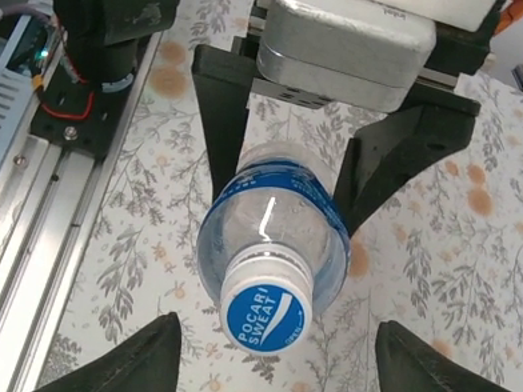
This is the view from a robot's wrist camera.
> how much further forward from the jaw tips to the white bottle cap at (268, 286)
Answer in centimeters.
Around 1.7 cm to go.
